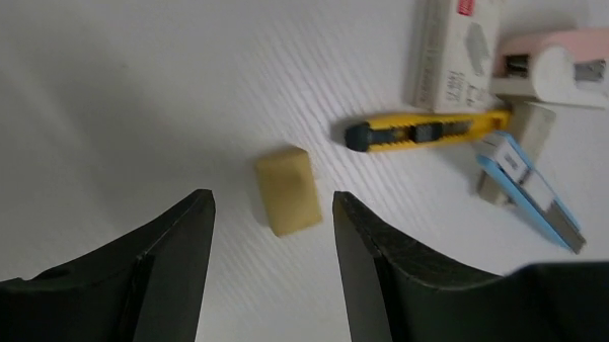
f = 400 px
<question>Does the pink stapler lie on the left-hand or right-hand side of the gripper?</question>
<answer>right</answer>
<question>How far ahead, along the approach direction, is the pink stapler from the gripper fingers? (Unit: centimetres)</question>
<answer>6.1</answer>
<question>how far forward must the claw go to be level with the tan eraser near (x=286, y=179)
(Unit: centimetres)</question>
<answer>1.3</answer>
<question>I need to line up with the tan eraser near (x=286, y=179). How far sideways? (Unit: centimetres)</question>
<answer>0.5 right</answer>
